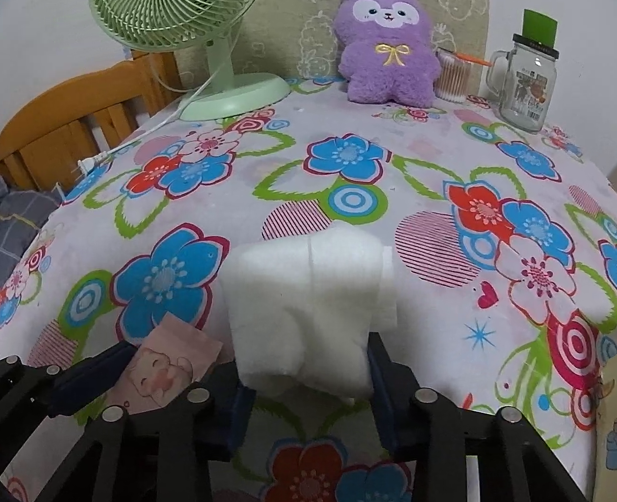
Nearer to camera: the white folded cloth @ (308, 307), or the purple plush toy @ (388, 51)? The white folded cloth
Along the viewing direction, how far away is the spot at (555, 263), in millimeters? 153 millimeters
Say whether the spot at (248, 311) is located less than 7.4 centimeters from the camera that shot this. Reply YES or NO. NO
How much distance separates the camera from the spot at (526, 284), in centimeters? 15 centimeters
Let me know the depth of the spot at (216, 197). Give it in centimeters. 22 centimeters
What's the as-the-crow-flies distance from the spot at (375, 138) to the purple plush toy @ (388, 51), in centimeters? 15 centimeters
